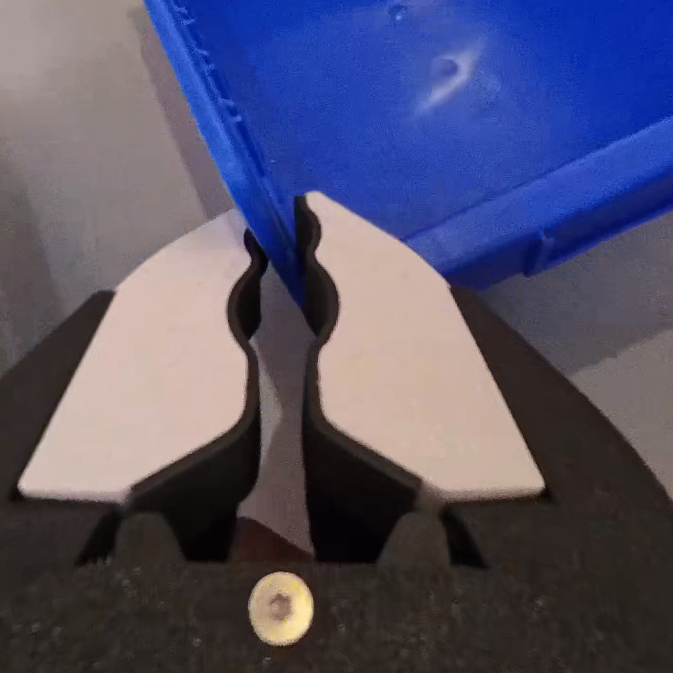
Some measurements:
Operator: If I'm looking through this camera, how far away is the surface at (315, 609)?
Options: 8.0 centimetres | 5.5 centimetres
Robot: 5.5 centimetres
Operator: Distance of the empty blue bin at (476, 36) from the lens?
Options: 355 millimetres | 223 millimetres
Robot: 223 millimetres
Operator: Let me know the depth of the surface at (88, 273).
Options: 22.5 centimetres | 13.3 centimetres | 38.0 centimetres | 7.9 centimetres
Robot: 22.5 centimetres
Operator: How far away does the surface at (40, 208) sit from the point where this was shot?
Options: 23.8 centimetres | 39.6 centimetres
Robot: 23.8 centimetres
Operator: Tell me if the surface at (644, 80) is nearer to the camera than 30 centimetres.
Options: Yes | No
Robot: Yes
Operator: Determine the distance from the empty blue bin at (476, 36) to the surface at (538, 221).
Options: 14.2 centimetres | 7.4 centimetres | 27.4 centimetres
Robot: 14.2 centimetres
